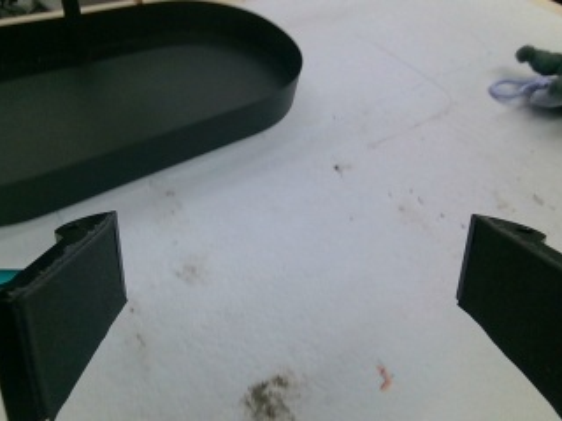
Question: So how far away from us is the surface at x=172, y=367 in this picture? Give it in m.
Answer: Looks like 0.164m.

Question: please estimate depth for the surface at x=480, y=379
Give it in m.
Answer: Its depth is about 0.189m.

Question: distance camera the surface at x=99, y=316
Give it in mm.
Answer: Approximately 79mm.

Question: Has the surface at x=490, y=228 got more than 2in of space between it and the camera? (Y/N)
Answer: Y

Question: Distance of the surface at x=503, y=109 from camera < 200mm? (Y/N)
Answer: N

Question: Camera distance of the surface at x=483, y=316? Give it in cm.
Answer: It's about 9.5cm away.

